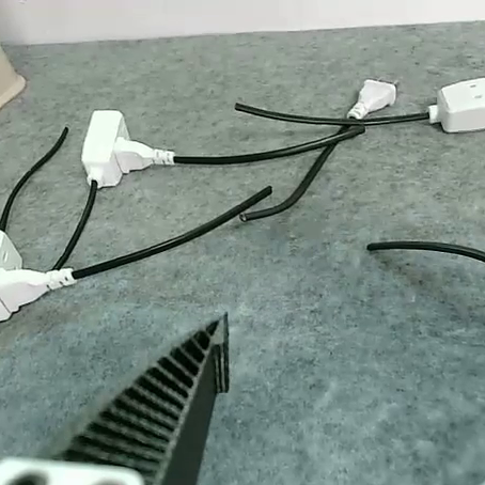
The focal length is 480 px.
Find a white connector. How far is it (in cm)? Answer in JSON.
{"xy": [111, 154], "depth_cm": 31.2}
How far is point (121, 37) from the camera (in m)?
0.472
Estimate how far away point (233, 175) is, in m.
0.314
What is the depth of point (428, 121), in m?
0.316
